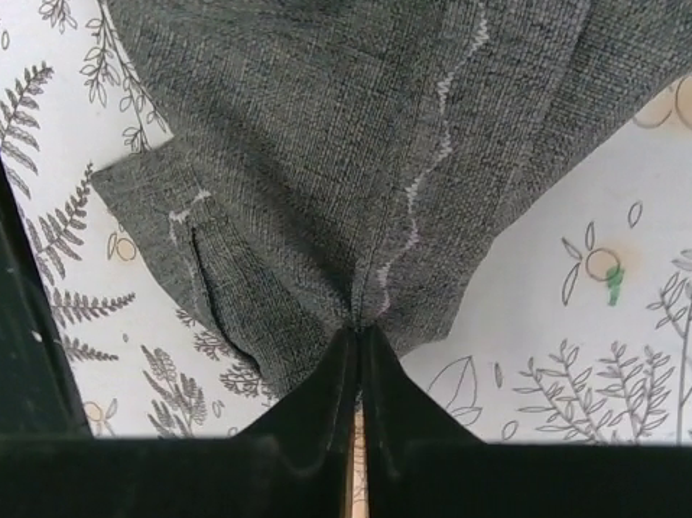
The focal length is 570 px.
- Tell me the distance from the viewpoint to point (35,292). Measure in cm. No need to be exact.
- 20 cm
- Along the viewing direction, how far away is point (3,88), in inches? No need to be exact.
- 7 in
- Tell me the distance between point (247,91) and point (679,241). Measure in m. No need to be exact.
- 0.11 m
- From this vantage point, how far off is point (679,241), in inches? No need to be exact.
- 5 in
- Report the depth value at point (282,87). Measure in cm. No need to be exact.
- 14 cm
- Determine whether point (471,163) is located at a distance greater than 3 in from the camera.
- yes
